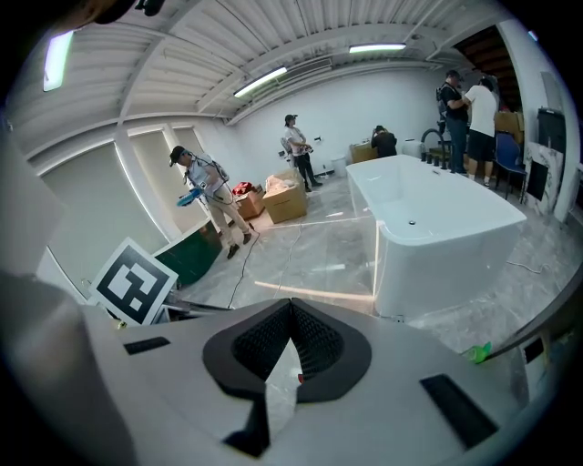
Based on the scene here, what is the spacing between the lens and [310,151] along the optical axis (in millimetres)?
2678

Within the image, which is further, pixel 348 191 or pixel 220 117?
pixel 220 117

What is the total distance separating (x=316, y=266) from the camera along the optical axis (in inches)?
46.62

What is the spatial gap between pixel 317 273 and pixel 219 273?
126.9 centimetres

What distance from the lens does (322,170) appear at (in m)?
3.774

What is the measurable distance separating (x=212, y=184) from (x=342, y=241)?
164.4cm

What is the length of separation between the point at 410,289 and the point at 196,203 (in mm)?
3318

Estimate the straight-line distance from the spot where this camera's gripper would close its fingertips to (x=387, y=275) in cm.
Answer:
58.0

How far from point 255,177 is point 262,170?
0.346 metres

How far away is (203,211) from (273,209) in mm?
1695

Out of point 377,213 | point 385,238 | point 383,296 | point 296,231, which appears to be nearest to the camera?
point 385,238

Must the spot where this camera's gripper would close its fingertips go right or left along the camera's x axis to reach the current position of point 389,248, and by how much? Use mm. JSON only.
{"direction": "right", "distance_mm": 350}

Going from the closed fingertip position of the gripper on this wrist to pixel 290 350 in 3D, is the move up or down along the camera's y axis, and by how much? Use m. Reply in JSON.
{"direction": "down", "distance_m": 0.650}

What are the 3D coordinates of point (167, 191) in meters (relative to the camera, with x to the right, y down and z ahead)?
(-2.216, -0.759, 1.946)

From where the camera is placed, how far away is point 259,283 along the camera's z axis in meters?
1.254

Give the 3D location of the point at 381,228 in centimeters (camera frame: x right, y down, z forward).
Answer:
(33.4, -1.7, 45.0)

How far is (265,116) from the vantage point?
3211 millimetres

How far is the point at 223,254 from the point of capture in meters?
2.017

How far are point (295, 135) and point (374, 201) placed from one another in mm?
2182

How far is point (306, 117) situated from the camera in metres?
3.055

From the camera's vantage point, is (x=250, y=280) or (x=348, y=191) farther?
(x=348, y=191)

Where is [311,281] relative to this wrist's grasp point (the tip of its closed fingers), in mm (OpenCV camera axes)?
(178, 337, 962)

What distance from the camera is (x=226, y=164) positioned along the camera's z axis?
3.298 metres

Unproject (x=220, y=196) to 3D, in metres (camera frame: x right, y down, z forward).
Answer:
(-0.895, -0.486, 1.650)

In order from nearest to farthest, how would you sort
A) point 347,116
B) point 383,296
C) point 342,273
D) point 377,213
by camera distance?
point 377,213, point 383,296, point 342,273, point 347,116

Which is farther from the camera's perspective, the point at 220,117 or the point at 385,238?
the point at 220,117

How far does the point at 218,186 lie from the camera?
62.02 inches
